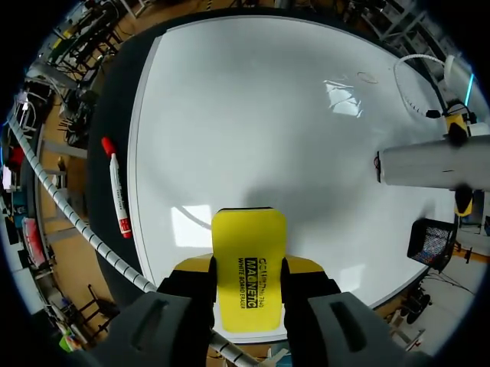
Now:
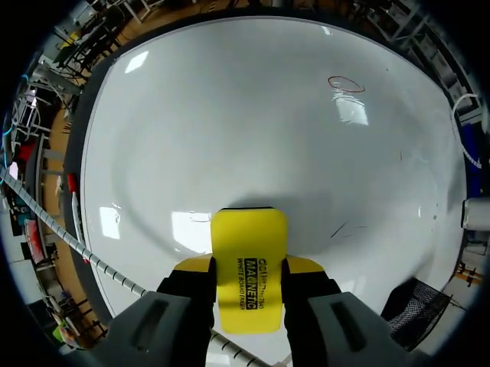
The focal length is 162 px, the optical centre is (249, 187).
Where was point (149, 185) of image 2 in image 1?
[249, 128]
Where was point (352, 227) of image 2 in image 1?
[384, 164]
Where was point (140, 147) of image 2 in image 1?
[233, 99]
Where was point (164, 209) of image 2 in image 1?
[267, 147]
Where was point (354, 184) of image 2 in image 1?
[381, 137]
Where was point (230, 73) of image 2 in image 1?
[299, 59]
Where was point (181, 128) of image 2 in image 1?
[274, 88]
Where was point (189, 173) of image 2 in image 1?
[288, 119]
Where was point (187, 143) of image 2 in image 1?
[282, 99]
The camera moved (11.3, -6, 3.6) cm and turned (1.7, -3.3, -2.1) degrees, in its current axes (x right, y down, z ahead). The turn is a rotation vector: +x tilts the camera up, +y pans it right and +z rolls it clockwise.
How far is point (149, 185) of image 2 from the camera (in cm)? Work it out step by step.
In image 1: (249, 128)
Lens distortion: too large to triangulate
Depth ~ 14.1 cm
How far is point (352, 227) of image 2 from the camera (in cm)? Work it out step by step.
In image 1: (384, 164)
Lens distortion: too large to triangulate
Depth ~ 12.9 cm
